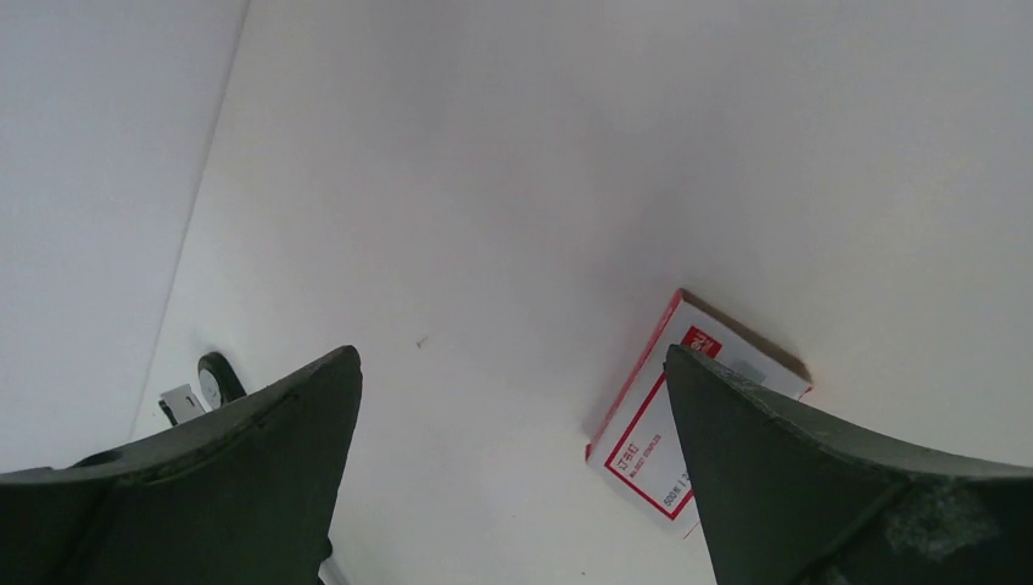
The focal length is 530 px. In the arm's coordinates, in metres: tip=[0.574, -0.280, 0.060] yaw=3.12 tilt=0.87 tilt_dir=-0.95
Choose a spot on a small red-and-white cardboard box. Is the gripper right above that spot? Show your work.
Small red-and-white cardboard box: at (632, 453)
Where the gripper would land: (580, 326)
Error right in the picture ≈ 0.026 m
Error up in the picture ≈ -0.035 m
Picture right, in the arm's axes = (cos(yaw), sin(yaw)) = (cos(3.12), sin(3.12)) = (-1.000, 0.022)
Picture up, in the arm's axes = (-sin(yaw), cos(yaw)) = (-0.022, -1.000)
Move = error right × picture right + error up × picture up = 0.026 × (-1.000, 0.022) + (-0.035) × (-0.022, -1.000) = (-0.025, 0.036) m
Goal = tip + move = (0.574, -0.280) + (-0.025, 0.036) = (0.549, -0.244) m
Length of the move = √((-0.025)² + 0.036²) = 0.044 m
Lined up (within 0.02 m)? 0.044 ≥ 0.02, so no
